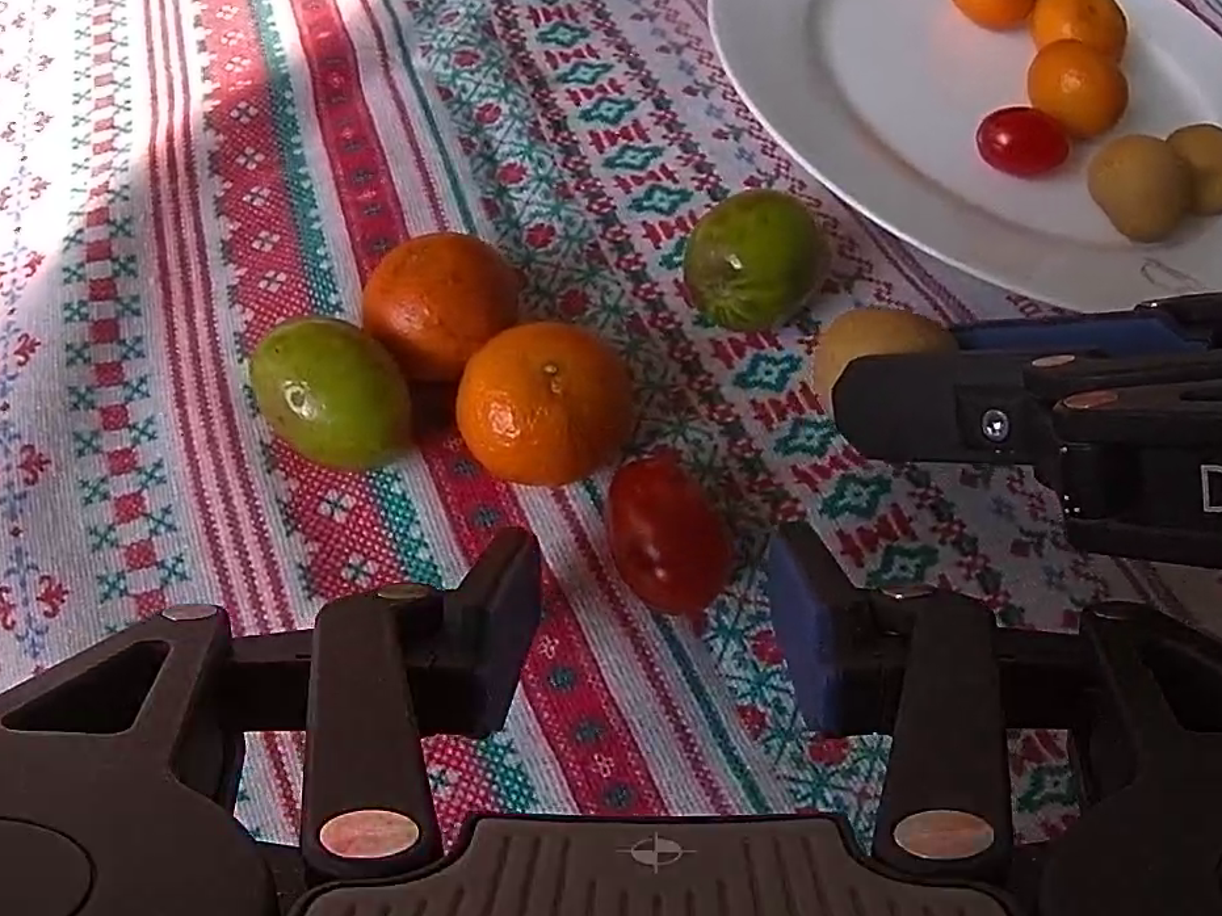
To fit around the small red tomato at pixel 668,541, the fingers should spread 19 millimetres.
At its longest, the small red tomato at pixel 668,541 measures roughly 29 millimetres.
